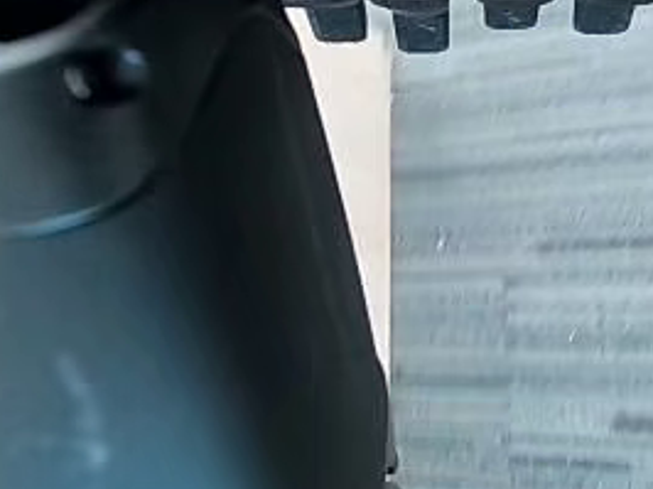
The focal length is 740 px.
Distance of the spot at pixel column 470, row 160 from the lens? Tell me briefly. 670 mm, roughly.
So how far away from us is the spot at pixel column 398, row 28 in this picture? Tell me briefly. 147 mm from the camera.
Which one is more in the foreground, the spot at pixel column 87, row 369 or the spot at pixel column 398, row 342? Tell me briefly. The nearer one is the spot at pixel column 87, row 369.
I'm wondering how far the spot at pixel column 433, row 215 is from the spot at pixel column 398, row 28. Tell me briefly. Around 549 mm, point to point.
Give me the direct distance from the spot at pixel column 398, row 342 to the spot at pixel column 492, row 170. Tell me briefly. 183 mm or so.
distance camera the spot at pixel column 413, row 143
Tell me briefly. Close to 704 mm.
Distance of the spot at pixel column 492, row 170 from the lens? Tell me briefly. 657 mm from the camera.
